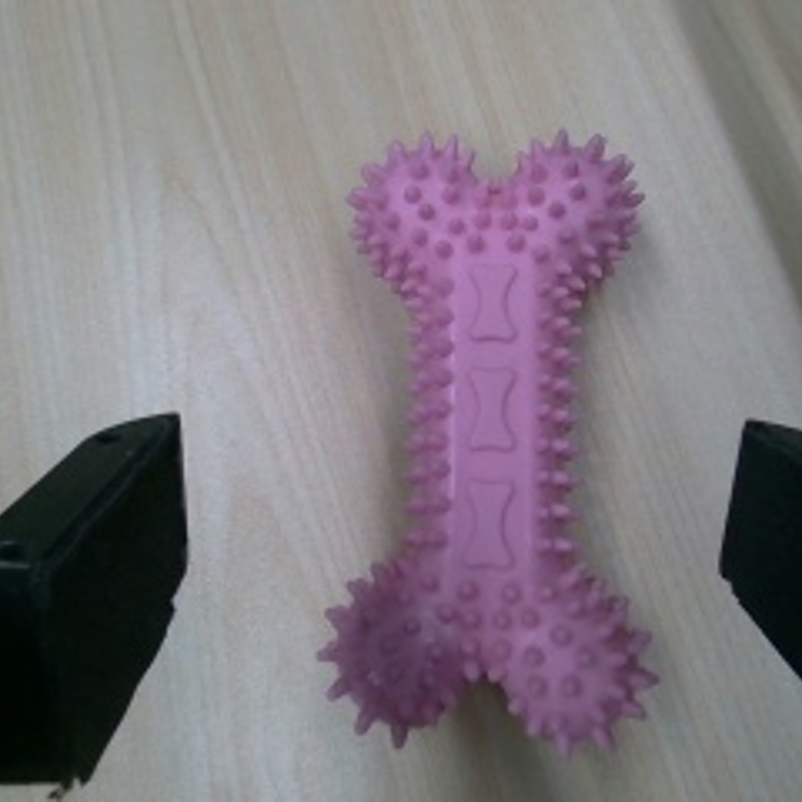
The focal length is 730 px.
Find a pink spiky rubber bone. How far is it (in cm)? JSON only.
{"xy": [486, 606], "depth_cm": 12.6}
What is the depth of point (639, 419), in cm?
15.7
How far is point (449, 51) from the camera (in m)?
0.18
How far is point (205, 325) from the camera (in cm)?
17.4
